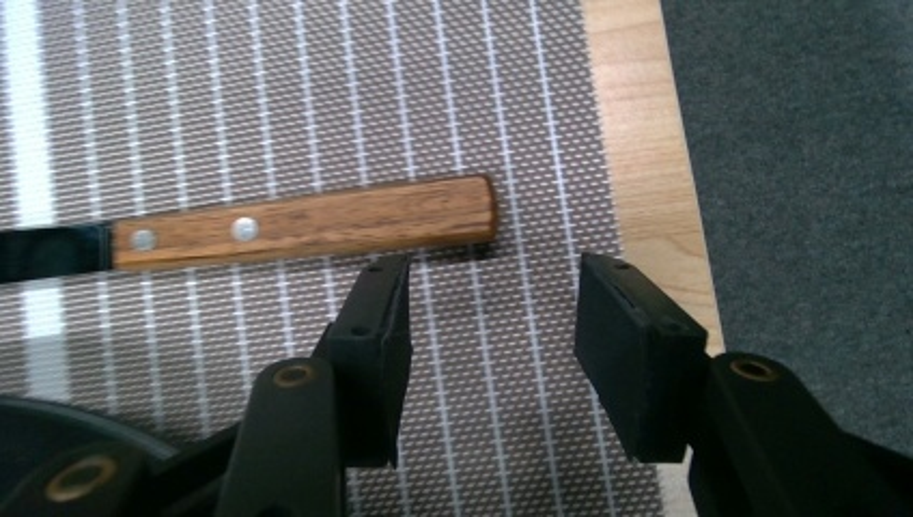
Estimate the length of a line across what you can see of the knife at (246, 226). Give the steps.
True size ≈ 1.4 cm
Edge pixels: (244, 204), (250, 262)
Size in pixels = √((250 − 244)² + (262 − 204)²) = 58 px
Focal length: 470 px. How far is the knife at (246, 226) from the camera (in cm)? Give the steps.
Distance from the camera = focal length × true size ÷ size in pixels = 470 × 1.4 ÷ 58 = 11.3 cm
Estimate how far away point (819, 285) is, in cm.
76.9
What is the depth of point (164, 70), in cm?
13.1
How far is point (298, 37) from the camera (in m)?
0.130
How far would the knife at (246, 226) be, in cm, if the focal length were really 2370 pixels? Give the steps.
Distance from the camera = focal length × true size ÷ size in pixels = 2370 × 1.4 ÷ 58 = 57.2 cm
